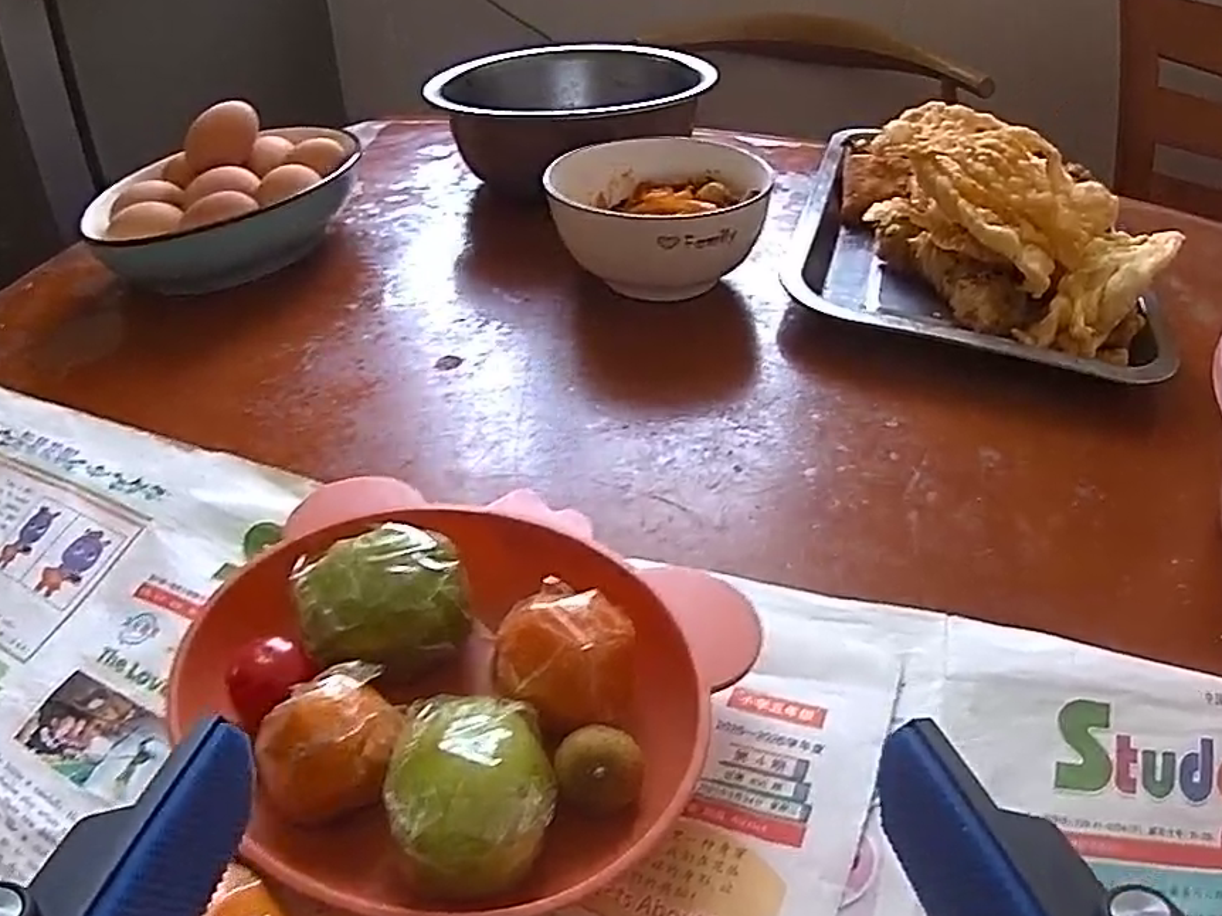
Operator: Is the pixel column number of the orange plate at (349, 867) higher than that of the image's centre column?
Robot: no
Operator: Which thirds line could the orange plate at (349, 867) reach without crossing the centre of the frame: right or left?
Robot: left
